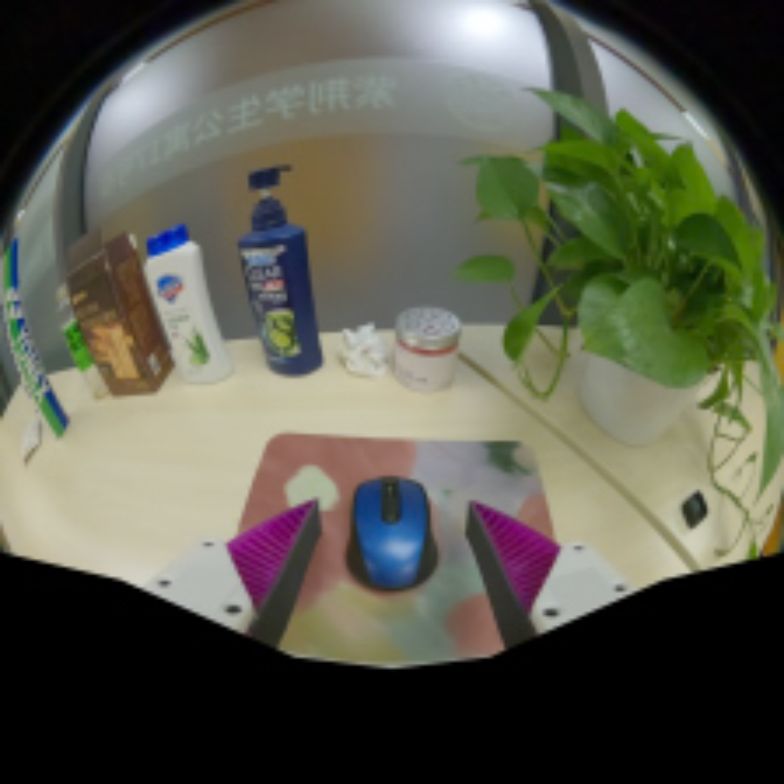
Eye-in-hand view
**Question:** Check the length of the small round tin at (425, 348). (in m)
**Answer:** It's about 0.088 m long.

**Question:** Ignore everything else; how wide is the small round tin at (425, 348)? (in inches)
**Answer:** Around 2.4 in, I'd say.

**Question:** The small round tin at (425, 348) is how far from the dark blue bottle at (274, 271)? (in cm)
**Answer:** About 16.8 cm apart.

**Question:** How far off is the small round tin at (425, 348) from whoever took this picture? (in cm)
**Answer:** Roughly 30.2 cm.

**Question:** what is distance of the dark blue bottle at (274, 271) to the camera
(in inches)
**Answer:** The depth is 10.5 in.

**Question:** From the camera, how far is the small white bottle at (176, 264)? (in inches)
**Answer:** The small white bottle at (176, 264) sits about 9.5 in away.

